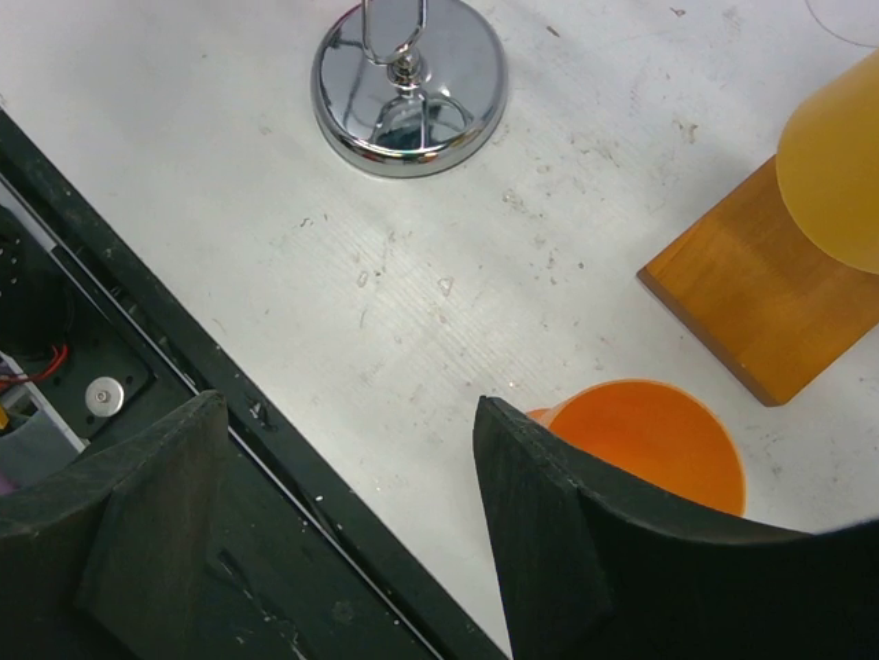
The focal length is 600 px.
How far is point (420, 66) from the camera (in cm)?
43.5
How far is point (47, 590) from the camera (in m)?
0.06
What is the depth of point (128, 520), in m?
0.09
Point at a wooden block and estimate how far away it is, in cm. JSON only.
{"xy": [773, 303], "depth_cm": 37.8}
